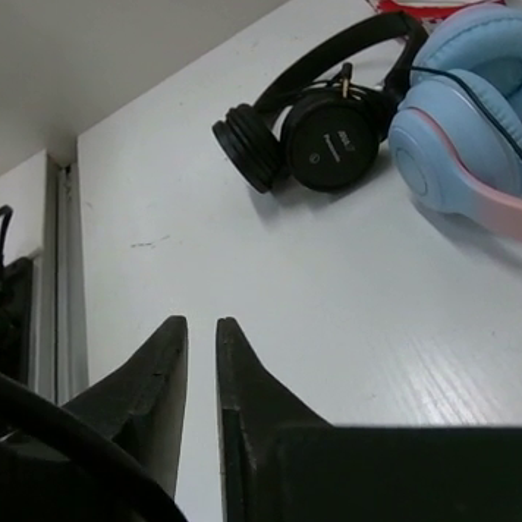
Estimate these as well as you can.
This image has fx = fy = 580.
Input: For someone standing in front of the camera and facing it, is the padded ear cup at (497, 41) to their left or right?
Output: left
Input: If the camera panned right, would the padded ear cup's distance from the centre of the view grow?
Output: no
